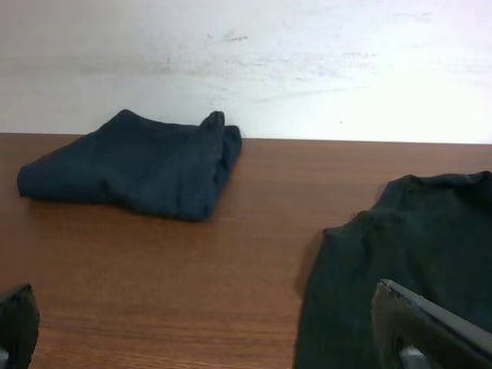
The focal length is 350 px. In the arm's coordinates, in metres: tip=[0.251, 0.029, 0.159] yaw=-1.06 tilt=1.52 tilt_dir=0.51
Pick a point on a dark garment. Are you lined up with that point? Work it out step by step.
Dark garment: pixel (150, 166)
Spot straight below the gripper: below the image
Offset right in the image ≈ -0.081 m
Offset up in the image ≈ 0.357 m
Image right, in the arm's axes = (cos(yaw), sin(yaw)) = (cos(-1.06), sin(-1.06)) = (0.489, -0.872)
Image up, in the arm's axes = (-sin(yaw), cos(yaw)) = (0.872, 0.489)
Move = offset right × image right + offset up × image up = -0.081 × (0.489, -0.872) + 0.357 × (0.872, 0.489) = (0.272, 0.245) m
Goal = tip + move = (0.251, 0.029) + (0.272, 0.245) = (0.523, 0.274) m
Length of the move = √(0.272² + 0.245²) = 0.366 m
Lined up (within 0.02 m)? 0.366 ≥ 0.02, so no
